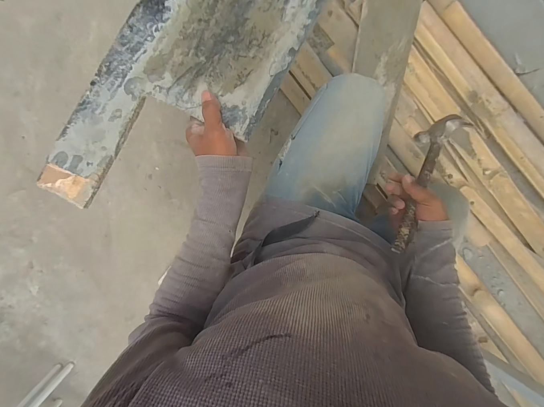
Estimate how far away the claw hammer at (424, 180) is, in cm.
48.9
